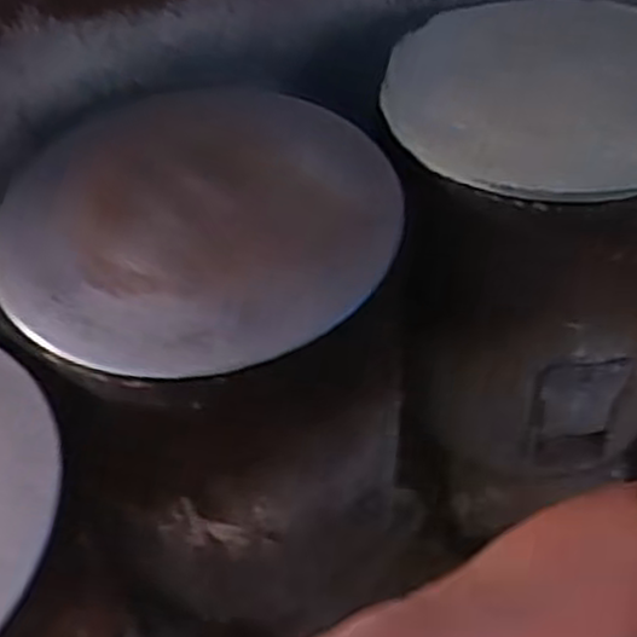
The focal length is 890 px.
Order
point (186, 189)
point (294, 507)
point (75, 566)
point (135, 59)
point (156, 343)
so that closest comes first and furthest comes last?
1. point (75, 566)
2. point (156, 343)
3. point (186, 189)
4. point (294, 507)
5. point (135, 59)

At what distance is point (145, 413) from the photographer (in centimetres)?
76.1

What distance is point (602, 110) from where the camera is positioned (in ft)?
3.040

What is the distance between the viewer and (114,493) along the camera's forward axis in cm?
90.6

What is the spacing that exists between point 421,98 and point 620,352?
1.249 ft

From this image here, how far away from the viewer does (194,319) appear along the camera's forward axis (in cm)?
75.7

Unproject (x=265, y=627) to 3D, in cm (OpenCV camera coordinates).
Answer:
(-6.6, 38.7, 112.9)

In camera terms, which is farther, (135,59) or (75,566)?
(135,59)

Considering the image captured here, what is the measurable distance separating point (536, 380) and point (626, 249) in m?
0.214

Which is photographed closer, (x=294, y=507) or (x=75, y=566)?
(x=75, y=566)

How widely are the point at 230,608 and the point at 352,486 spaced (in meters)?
0.242

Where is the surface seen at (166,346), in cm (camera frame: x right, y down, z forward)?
(-12.5, 2.3, 74.1)

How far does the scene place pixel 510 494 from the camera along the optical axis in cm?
124.6

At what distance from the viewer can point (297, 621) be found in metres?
1.145

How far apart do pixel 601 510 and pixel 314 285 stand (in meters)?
0.420

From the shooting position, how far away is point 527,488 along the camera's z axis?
1239 millimetres

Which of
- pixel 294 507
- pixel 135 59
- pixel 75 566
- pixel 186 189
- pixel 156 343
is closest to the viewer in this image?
pixel 75 566

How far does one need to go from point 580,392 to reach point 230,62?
594 millimetres

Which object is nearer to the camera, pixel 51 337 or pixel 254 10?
pixel 51 337

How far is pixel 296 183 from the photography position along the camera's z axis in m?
0.875

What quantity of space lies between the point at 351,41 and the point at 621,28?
344mm

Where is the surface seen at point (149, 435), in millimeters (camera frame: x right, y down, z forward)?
(-149, 103, 795)

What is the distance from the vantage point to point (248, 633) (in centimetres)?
112.1
